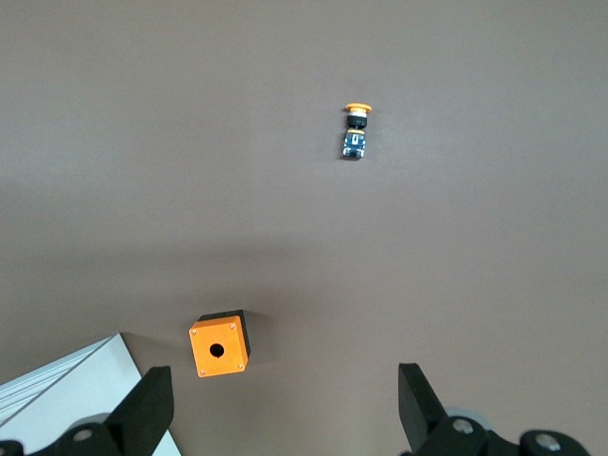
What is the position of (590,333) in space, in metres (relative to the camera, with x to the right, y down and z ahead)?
(0.472, 0.173, 0.619)

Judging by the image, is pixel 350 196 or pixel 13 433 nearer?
pixel 13 433

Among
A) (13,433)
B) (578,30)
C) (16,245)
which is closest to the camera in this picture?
(13,433)

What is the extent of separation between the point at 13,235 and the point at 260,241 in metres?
0.40

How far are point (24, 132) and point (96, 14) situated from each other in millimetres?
215

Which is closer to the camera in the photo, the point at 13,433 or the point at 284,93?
the point at 13,433

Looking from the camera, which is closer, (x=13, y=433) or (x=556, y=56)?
(x=13, y=433)

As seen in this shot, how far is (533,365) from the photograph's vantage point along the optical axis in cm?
62.8

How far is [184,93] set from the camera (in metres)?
0.60

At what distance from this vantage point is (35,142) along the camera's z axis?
0.61m

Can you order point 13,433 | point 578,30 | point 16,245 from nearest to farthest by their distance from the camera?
point 13,433
point 578,30
point 16,245

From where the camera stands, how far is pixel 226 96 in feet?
1.95

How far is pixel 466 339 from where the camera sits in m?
0.63

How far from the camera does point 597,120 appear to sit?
581 mm

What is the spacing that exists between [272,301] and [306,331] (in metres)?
0.08

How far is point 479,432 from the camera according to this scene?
10.0 cm

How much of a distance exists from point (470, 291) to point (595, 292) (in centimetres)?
20.5

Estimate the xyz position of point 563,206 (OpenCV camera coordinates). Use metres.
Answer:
(0.411, -0.034, 0.598)

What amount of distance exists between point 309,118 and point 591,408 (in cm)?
67.2

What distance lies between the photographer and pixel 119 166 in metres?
0.61

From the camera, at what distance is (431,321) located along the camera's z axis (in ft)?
2.05

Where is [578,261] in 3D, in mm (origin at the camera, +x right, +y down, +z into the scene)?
(442, 54, 606)

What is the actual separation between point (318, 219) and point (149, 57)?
359 millimetres
